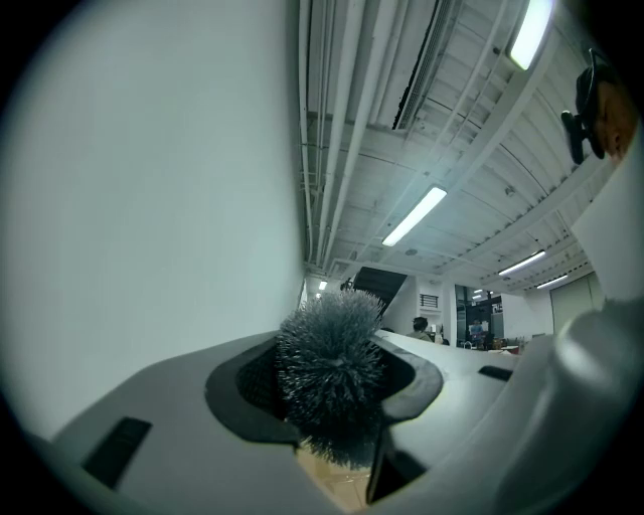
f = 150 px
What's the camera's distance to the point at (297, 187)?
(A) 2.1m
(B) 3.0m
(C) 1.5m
C
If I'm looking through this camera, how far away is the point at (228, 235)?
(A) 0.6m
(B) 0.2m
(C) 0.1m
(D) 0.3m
A
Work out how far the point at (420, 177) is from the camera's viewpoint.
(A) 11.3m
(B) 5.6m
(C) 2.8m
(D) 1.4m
D
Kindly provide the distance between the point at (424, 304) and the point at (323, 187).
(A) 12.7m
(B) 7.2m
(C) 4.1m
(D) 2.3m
C
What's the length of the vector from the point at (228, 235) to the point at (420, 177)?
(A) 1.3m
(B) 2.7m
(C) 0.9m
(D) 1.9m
D
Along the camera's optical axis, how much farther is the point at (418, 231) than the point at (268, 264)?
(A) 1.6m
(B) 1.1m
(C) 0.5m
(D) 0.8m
B
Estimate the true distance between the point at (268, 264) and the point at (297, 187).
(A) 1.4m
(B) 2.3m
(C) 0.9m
C
